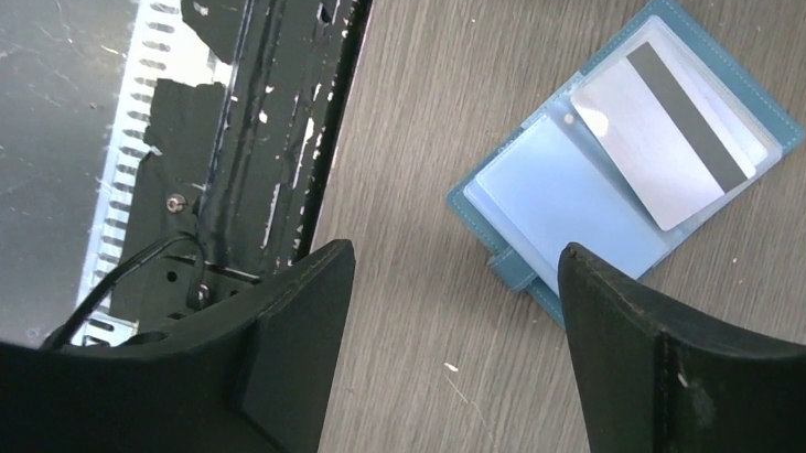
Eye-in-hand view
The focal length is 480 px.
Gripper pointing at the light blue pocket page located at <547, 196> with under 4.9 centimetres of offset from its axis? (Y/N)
N
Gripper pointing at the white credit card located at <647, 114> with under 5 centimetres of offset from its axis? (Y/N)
N
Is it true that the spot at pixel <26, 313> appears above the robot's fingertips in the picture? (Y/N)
N.
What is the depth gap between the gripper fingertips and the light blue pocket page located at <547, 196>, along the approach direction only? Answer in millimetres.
About 75 millimetres along the axis.
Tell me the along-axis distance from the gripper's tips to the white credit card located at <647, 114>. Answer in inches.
Something like 4.1 inches.
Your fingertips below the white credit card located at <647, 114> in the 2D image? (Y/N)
Y.
